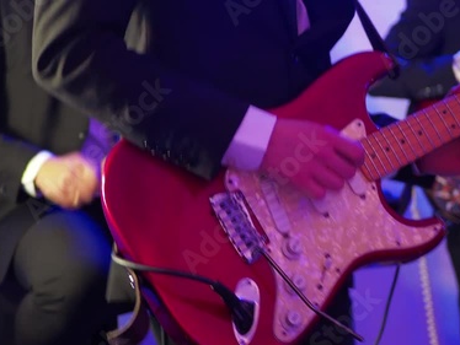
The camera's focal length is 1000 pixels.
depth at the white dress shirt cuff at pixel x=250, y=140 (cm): 109.3
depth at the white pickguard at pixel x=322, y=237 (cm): 116.7
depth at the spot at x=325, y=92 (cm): 120.4
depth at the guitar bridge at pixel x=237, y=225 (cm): 109.9
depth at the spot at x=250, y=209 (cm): 112.9
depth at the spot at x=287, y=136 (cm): 111.4
